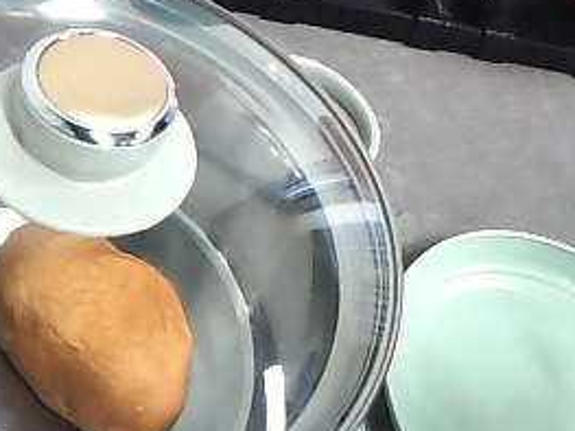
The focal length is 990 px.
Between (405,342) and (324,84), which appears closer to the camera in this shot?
(324,84)

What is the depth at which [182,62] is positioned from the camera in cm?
41.1

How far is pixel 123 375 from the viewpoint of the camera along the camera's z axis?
0.349m

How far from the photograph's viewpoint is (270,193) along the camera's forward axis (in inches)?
16.48

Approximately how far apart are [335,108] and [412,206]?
20.0cm

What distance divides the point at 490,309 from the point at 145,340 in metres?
0.263

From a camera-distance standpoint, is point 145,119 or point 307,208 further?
point 307,208

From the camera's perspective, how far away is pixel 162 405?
36.0 cm

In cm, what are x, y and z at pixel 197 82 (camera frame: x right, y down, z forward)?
(-3.8, -5.6, 41.4)

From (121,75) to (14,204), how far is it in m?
0.049

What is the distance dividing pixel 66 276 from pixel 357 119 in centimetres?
15.1

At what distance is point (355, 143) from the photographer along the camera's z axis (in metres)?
0.397

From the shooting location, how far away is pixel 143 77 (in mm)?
297

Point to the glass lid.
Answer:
[5, 272]

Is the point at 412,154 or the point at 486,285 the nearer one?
the point at 486,285

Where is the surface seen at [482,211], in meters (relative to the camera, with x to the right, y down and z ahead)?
(0.120, -0.003, 0.609)

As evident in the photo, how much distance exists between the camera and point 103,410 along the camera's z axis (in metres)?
0.355

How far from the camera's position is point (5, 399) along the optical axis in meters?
0.395
